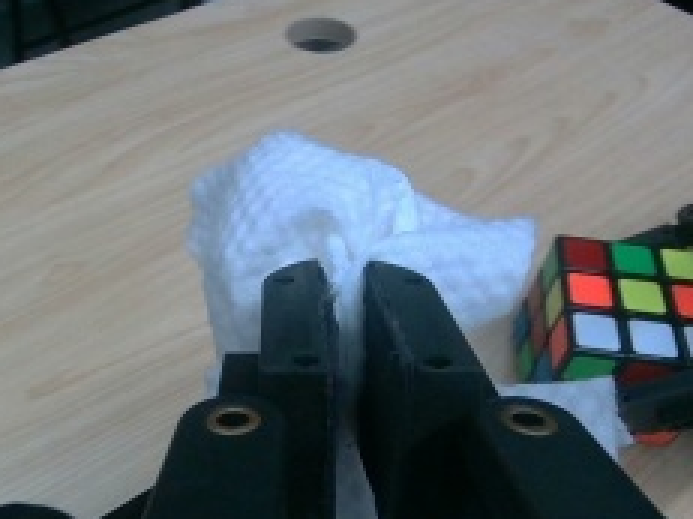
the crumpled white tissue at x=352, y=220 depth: 12 centimeters
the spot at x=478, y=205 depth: 36 centimeters
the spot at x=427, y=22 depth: 49 centimeters
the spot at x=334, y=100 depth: 42 centimeters
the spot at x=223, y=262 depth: 12 centimeters
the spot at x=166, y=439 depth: 25 centimeters
